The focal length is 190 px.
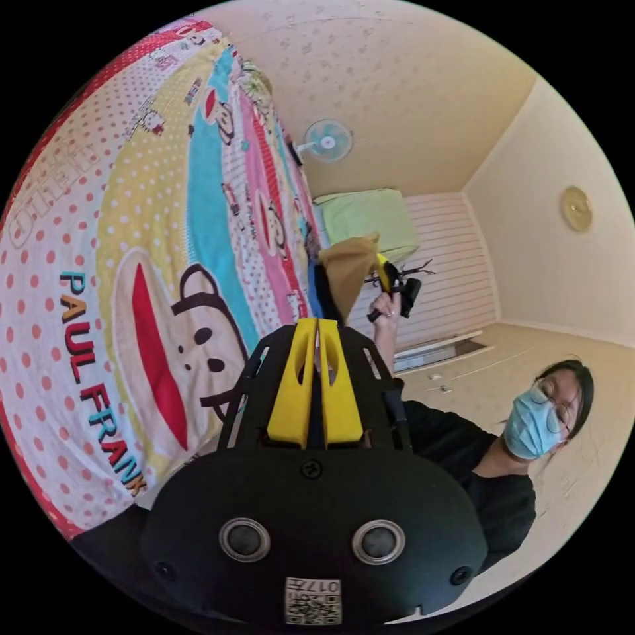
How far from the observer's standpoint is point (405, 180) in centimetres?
161.4

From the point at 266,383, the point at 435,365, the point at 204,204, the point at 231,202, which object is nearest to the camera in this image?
the point at 266,383

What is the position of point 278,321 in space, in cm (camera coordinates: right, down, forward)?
(-7.8, -0.5, 34.4)

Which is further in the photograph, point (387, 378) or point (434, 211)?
point (434, 211)

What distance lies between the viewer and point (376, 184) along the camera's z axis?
1.676 meters

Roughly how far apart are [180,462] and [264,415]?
137 millimetres

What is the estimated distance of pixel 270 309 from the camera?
1.078ft

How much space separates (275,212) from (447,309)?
2.342m

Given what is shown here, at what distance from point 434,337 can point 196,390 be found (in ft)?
8.203

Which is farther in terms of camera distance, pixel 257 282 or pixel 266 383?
pixel 257 282

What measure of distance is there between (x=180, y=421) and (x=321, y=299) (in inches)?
22.78

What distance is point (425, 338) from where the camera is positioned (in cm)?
212.3

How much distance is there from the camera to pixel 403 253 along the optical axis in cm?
187.4

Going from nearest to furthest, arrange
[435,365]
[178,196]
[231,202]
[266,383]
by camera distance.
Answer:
[266,383], [178,196], [231,202], [435,365]

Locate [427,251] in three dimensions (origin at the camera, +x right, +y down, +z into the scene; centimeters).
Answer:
(133.1, -90.6, 197.4)

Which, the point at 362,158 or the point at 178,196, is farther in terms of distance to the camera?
the point at 362,158

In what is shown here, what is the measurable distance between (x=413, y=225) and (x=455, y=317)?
1259 mm

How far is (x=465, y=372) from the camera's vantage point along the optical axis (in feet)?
3.777

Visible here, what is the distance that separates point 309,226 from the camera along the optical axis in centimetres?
83.4

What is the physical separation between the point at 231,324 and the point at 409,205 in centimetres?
262.4

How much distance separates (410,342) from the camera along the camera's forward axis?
7.117 ft

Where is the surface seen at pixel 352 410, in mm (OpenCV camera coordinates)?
(13, 34, 70)

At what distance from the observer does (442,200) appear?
1.852m
